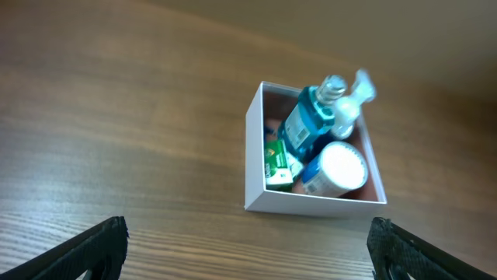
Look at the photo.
What lateral correction lines the TCP up with the bottle at 309,121? Roughly is fine. right by 0.09 meters
camera to the bottle at 309,121 distance pls
Roughly is fine. 0.38 meters
